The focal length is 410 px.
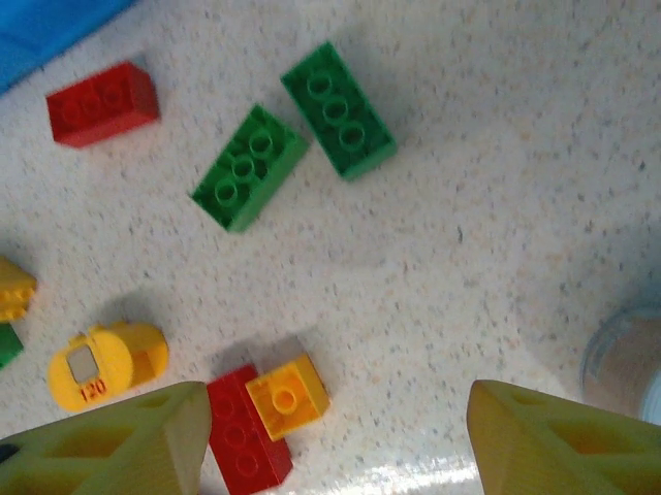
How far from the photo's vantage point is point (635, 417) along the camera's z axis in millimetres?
136

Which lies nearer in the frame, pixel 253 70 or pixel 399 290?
pixel 399 290

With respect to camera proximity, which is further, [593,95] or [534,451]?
[593,95]

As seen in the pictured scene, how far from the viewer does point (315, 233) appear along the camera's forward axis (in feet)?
0.744

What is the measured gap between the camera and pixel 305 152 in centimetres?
22.5

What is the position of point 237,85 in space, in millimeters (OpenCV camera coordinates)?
(-57, -100, 240)

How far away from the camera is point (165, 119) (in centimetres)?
25.3

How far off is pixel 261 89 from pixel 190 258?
0.110m

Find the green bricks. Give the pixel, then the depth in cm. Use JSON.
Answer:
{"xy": [340, 110], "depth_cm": 20.4}

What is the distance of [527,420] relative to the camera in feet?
0.229

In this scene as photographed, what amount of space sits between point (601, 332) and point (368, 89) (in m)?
0.168

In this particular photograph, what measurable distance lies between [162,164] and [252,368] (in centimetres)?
13.9

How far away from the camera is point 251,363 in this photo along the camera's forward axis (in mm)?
236

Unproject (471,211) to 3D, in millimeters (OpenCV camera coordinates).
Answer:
(71, -20, 205)

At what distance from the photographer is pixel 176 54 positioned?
252mm

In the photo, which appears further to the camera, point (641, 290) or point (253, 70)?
point (253, 70)

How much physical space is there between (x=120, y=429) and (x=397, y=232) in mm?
167

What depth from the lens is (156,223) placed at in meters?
0.255
